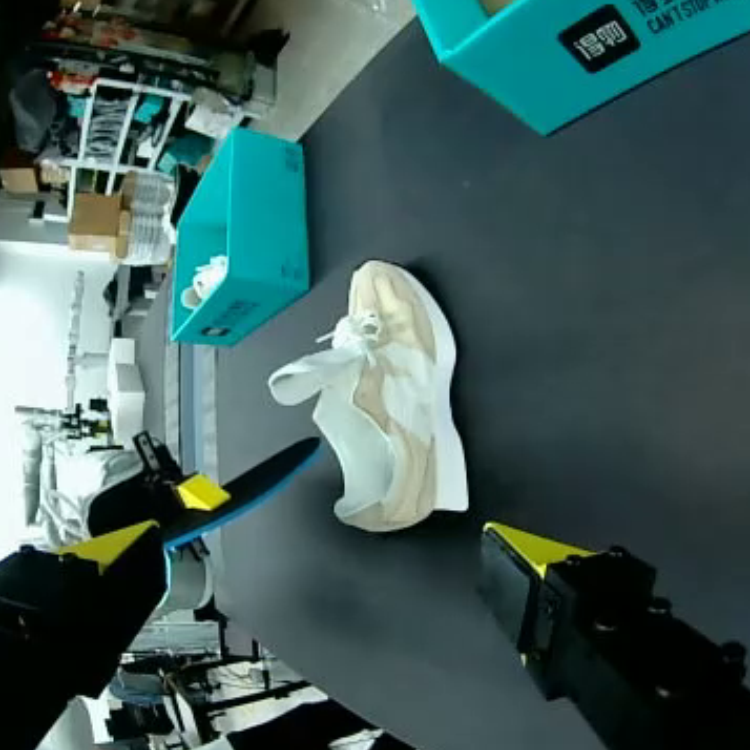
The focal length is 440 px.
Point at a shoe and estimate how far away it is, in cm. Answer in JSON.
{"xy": [404, 406], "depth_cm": 38.7}
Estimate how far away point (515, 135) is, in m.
0.360
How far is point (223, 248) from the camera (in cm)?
101.4
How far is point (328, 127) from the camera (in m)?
0.666
